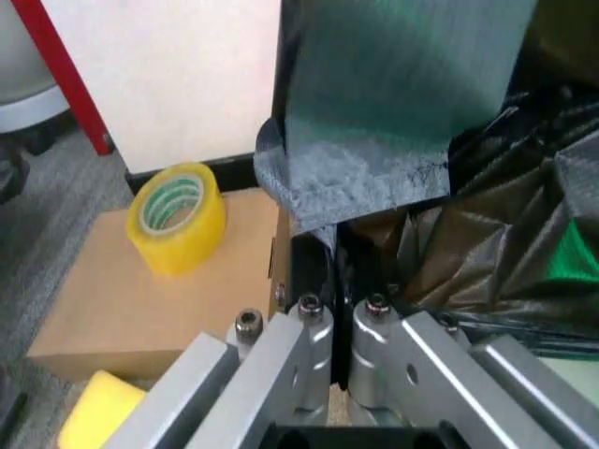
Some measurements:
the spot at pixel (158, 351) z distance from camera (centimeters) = 32.9
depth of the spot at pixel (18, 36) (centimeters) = 61.9
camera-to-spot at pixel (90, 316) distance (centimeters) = 36.7
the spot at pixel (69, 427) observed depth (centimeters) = 32.3
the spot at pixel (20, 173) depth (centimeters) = 47.5
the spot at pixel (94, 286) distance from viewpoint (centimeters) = 39.0
